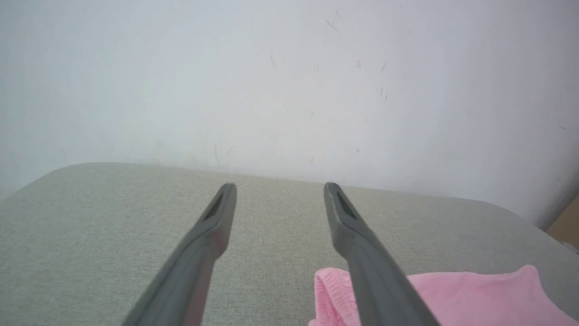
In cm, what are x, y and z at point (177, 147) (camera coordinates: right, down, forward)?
(-29.2, -2.5, 58.8)

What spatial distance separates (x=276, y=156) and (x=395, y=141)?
1.114 ft

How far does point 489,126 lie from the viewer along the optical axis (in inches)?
24.56

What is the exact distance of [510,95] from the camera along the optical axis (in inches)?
22.97

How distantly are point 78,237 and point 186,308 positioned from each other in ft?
1.010

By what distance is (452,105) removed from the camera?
0.586 meters

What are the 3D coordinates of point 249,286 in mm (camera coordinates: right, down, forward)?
(-39, 134, 229)

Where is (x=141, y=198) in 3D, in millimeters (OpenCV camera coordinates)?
(-225, 63, 340)

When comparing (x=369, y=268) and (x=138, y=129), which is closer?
(x=369, y=268)

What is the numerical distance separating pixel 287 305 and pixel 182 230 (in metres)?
0.161

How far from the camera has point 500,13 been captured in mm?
486

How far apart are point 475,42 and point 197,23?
64.2 cm

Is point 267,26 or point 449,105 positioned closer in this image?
point 267,26

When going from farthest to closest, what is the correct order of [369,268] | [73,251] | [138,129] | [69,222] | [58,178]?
[138,129], [58,178], [69,222], [73,251], [369,268]

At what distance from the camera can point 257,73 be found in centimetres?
51.3

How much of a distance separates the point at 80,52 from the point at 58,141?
252 mm

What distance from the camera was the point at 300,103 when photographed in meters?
0.555

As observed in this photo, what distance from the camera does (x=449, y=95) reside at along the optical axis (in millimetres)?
572

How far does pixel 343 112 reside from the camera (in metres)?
0.575

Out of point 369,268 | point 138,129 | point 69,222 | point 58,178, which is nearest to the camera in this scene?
point 369,268

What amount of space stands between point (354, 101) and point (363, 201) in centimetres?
26.9

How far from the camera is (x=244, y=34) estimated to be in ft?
1.553

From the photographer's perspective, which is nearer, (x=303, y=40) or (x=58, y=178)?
(x=58, y=178)
